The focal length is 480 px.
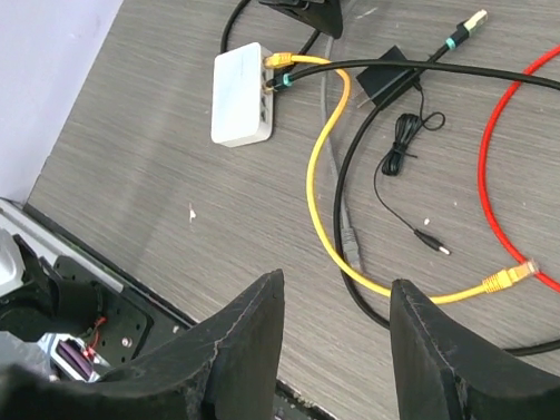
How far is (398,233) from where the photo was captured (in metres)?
0.42

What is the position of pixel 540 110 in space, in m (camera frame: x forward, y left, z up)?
(0.382, -0.218, 0.083)

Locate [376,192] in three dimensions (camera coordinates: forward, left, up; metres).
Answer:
(0.439, -0.090, 0.016)

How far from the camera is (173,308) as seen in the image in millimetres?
557

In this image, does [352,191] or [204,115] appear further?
[204,115]

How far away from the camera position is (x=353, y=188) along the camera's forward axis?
462 millimetres

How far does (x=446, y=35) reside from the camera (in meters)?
0.45

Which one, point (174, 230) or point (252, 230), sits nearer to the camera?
point (252, 230)

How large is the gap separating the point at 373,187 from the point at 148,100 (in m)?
0.36

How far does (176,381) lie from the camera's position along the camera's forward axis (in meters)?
0.07

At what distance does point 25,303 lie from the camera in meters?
0.51

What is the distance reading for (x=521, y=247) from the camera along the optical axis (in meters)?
0.36

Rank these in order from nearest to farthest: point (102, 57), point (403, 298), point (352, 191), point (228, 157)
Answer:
point (403, 298) < point (352, 191) < point (228, 157) < point (102, 57)

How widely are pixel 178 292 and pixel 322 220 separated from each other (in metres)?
0.19

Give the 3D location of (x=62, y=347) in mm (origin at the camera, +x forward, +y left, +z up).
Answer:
(638, 272, -174)

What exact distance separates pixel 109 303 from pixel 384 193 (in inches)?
14.01

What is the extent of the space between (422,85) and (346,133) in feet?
0.28

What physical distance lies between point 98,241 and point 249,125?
0.27m

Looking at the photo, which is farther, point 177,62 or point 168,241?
point 177,62

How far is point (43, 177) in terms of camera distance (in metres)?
0.76

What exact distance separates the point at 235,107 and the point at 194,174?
0.10 m

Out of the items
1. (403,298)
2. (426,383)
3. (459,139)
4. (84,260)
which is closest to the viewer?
(426,383)

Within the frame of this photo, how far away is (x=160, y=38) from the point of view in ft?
2.27
